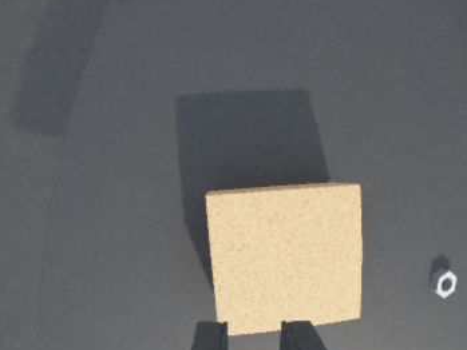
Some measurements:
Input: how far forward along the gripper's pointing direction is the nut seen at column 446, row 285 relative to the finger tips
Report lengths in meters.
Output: approx. 0.174 meters
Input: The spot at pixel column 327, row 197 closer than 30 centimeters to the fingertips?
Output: yes
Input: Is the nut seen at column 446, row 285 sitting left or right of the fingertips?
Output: right
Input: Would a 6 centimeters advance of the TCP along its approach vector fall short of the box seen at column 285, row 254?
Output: yes
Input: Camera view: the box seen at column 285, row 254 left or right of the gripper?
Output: right
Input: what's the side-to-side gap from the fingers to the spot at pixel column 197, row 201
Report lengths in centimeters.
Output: 3.7 centimeters left
